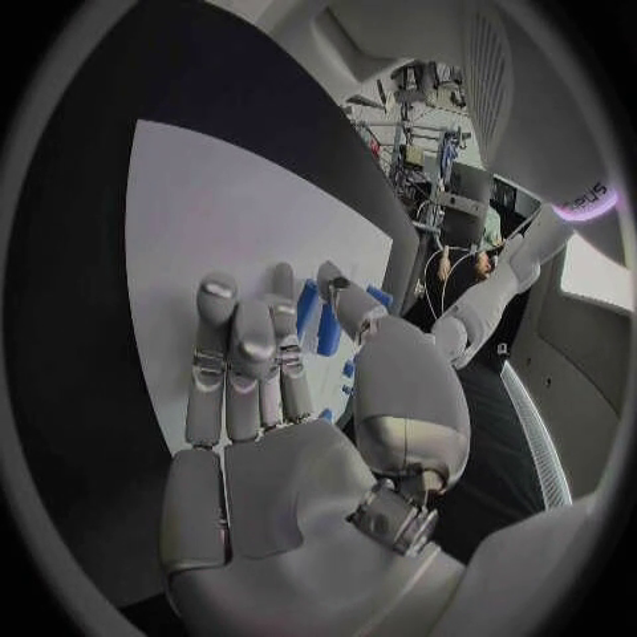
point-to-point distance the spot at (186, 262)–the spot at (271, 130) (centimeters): 9
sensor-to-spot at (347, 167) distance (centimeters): 16
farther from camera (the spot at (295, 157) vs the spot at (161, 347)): spot at (295, 157)
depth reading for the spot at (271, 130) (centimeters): 9
